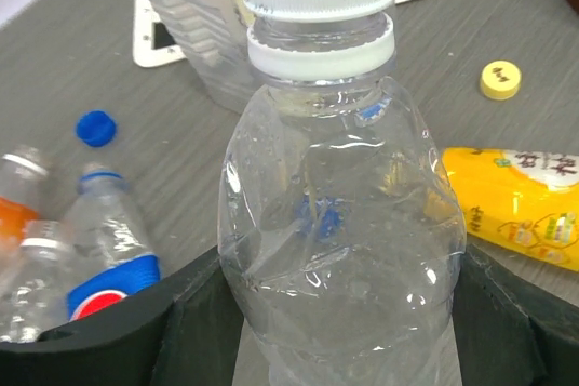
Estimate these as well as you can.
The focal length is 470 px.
> Would the robot find the blue cap at (95, 129) narrow enough for its fingers, which open to 18 millimetres?
A: Yes B: No
B
> Must the blue cap at (95, 129) go left or right to be in the horizontal centre of the picture?
A: right B: left
A
